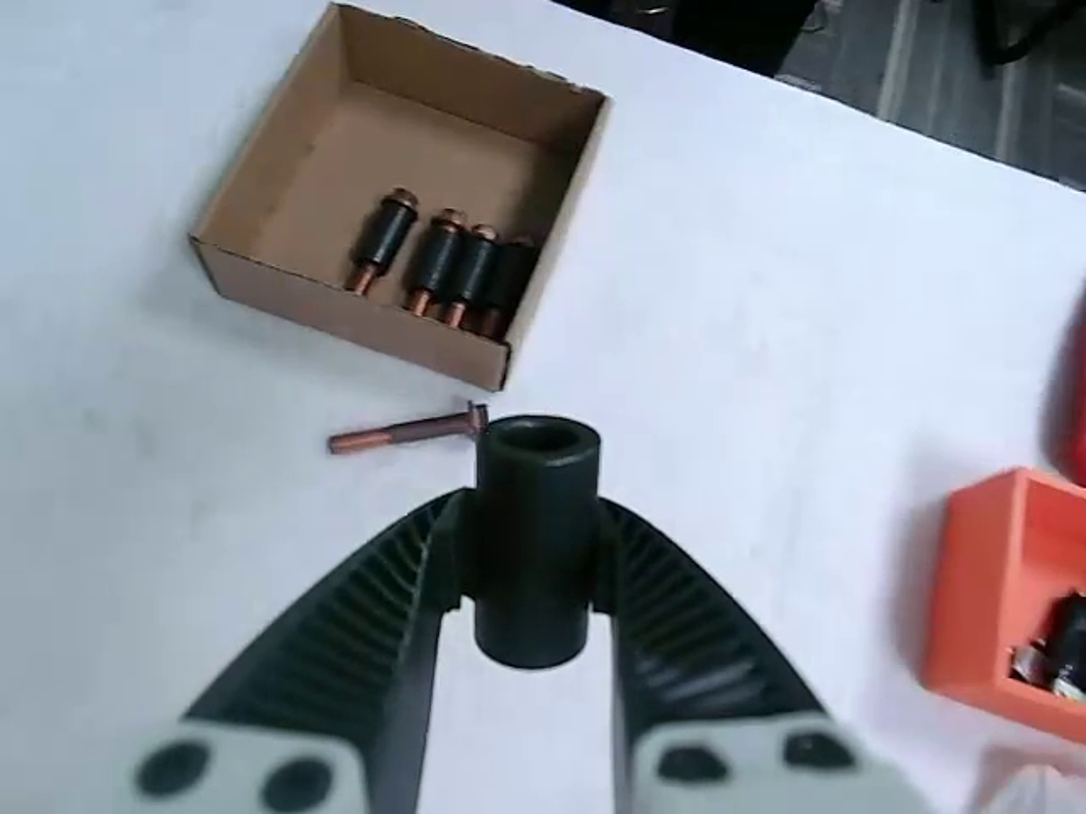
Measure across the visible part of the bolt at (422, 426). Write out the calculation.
Physical span ~ 7.3 cm
Edge pixels: (329, 438), (487, 418)
Apparent span = sqrt((487 - 329)**2 + (438 - 418)**2) = 159 px
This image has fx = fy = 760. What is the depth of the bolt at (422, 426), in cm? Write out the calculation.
Distance = focal length * physical span / apparent span = 760 * 7.3 / 159 = 34.9 cm
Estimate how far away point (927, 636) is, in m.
0.363
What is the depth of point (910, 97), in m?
1.355
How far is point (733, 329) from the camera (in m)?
0.409
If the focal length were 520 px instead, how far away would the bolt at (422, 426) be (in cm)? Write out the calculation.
Distance = focal length * physical span / apparent span = 520 * 7.3 / 159 = 23.9 cm
